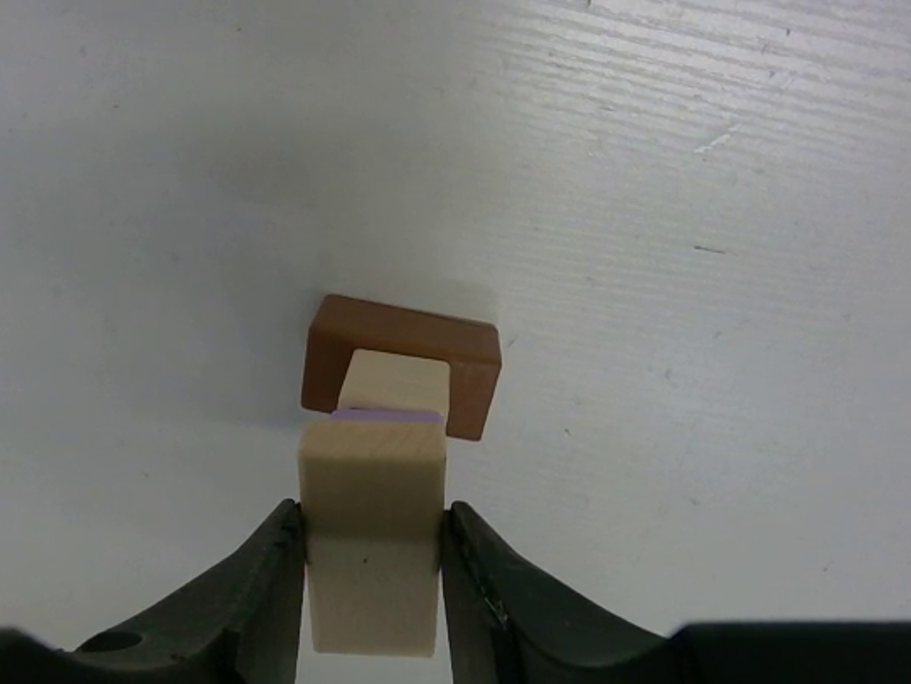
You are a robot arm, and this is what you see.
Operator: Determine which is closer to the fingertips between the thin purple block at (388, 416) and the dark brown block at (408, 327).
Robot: the thin purple block
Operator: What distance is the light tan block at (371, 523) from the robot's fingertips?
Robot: 0.3 in
